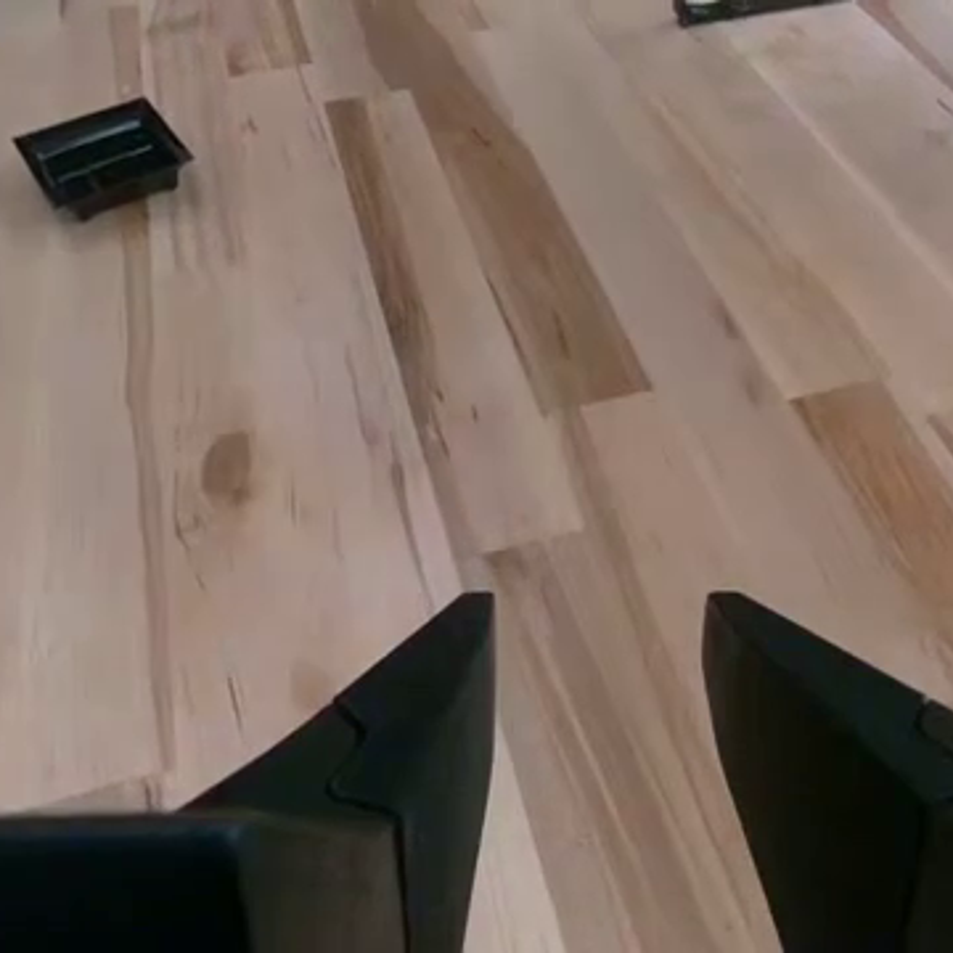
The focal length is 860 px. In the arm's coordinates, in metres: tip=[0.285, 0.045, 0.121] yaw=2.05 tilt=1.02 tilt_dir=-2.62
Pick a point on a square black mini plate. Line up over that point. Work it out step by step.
Square black mini plate: at (104, 160)
Going straight down, the gripper lands at: (605, 878)
Error right in the picture ≈ -0.209 m
Error up in the picture ≈ 0.292 m
Picture right, in the arm's axes = (cos(yaw), sin(yaw)) = (cos(2.05), sin(2.05)) = (-0.461, 0.887)
Picture up, in the arm's axes = (-sin(yaw), cos(yaw)) = (-0.887, -0.461)
Move = error right × picture right + error up × picture up = -0.209 × (-0.461, 0.887) + 0.292 × (-0.887, -0.461) = (-0.163, -0.320) m
Goal = tip + move = (0.285, 0.045) + (-0.163, -0.320) = (0.122, -0.275) m
Length of the move = √((-0.163)² + (-0.320)²) = 0.359 m
Lined up before moving (within 0.02 m)? 0.359 ≥ 0.02, so no
